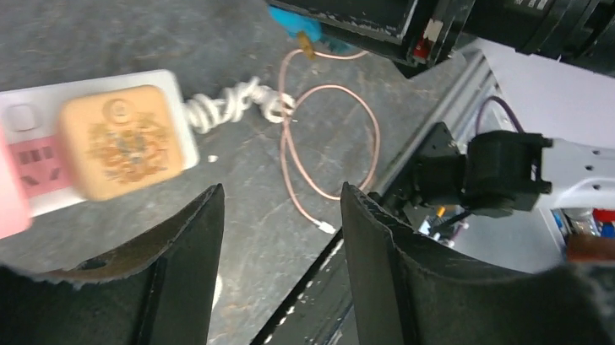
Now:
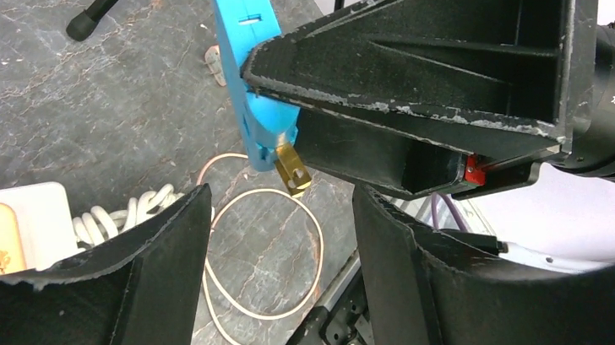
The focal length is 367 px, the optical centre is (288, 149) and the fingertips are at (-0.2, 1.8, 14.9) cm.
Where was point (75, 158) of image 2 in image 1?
[171, 47]
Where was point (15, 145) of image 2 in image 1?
[120, 33]
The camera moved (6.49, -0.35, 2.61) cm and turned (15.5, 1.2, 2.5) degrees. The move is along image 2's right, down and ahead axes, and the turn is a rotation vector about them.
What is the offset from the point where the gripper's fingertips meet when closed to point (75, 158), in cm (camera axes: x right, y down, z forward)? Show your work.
In image 1: (171, 47)
Lens distortion: small
Without the rotation = (171, 47) rotated by (-15.5, -1.2, -2.5) degrees = (165, 154)
Disparity in x = 165 - 75 = 90 px
Pixels from centre = 165 - 288 = -123 px
Depth = (focal length * move right - pixels from centre * move ahead) / disparity = (367 * 6.49 - (-123) * 2.61) / 90 = (2381.83 - (-321.03)) / 90 = 2702.86 / 90 = 30.0 cm
Right of the camera = (x - centre x) * depth / focal length = (75 - 288) * 30.0 / 367 = -17.4 cm
Down from the camera = (y - centre y) * depth / focal length = (158 - 149) * 30.0 / 367 = 0.7 cm
Offset = (right, down, depth) - fingertips = (-17.4, 0.7, 30.0) - (-0.2, 1.8, 14.9) = (-17.2, -1.1, 15.1) cm
Would the fingertips close on that exact spot? no
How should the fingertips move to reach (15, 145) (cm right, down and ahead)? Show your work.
In image 1: (120, 33)
Lens distortion: small
Without the rotation = (120, 33) rotated by (-15.5, -1.2, -2.5) degrees = (116, 143)
Disparity in x = 116 - 15 = 101 px
Pixels from centre = 116 - 288 = -172 px
Depth = (focal length * move right - pixels from centre * move ahead) / disparity = (367 * 6.49 - (-172) * 2.61) / 101 = (2381.83 - (-448.92)) / 101 = 2830.75 / 101 = 28.0 cm
Right of the camera ≈ -21.1 cm
Down from the camera ≈ -0.3 cm
Offset = (right, down, depth) - fingertips = (-21.1, -0.3, 28.0) - (-0.2, 1.8, 14.9) = (-20.9, -2.1, 13.1) cm
Would the fingertips close on that exact spot? no
